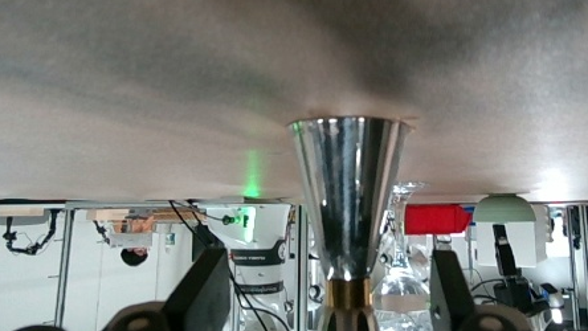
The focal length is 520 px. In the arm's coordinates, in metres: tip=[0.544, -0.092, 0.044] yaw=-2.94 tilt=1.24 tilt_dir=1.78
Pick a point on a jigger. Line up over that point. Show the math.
Jigger: at (347, 212)
Where the gripper would land: (328, 292)
Gap right in the picture: about 0.008 m
Gap up in the picture: about 0.014 m
Picture right, in the arm's axes = (cos(yaw), sin(yaw)) = (cos(-2.94), sin(-2.94)) = (-0.980, -0.200)
Picture up, in the arm's axes = (-sin(yaw), cos(yaw)) = (0.200, -0.980)
Move = gap right * picture right + gap up * picture up = 0.008 * (-0.980, -0.200) + 0.014 * (0.200, -0.980) = (-0.005, -0.015) m
Goal = tip + move = (0.544, -0.092) + (-0.005, -0.015) = (0.539, -0.107) m
Distance to move = sqrt((-0.005)^2 + (-0.015)^2) = 0.016 m
Lined up before moving (within 0.02 m)? 0.016 < 0.02, so yes
